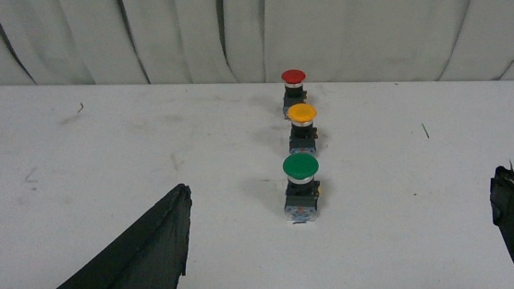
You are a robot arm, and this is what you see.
How much reach is still needed along the approach axis to get level with the yellow button at pixel 300,113?
332 millimetres.

The yellow button at pixel 300,113, left or right of the fingertips, and how much?
Left: 4 millimetres.

